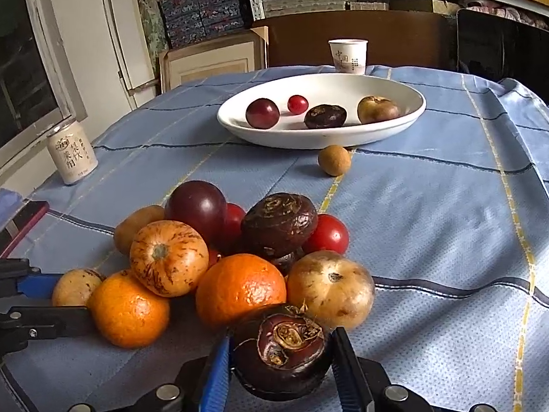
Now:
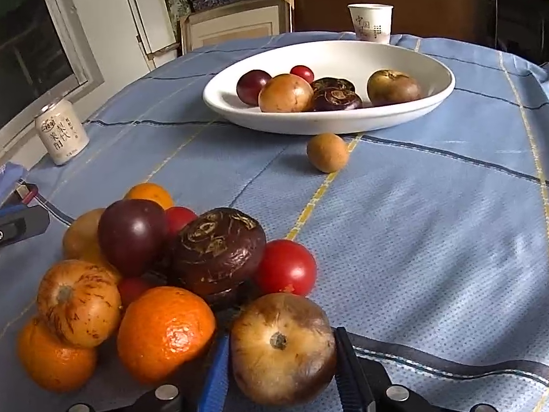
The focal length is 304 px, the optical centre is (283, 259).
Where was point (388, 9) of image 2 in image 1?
[363, 43]
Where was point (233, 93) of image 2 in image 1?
[241, 118]
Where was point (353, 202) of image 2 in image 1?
[359, 195]
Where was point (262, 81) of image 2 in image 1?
[269, 108]
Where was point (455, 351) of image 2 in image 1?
[455, 281]
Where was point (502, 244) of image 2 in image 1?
[475, 214]
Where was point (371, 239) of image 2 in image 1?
[378, 217]
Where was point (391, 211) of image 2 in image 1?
[389, 199]
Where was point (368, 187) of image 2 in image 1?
[368, 184]
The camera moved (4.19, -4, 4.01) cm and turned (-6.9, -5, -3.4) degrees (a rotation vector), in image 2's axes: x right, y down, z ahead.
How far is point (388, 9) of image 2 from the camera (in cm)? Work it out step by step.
Same point in image 1: (363, 43)
Lens distortion: too large to triangulate
Depth ≈ 33.4 cm
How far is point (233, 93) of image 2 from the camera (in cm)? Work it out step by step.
Same point in image 1: (241, 118)
Lens distortion: too large to triangulate
Depth ≈ 29.9 cm
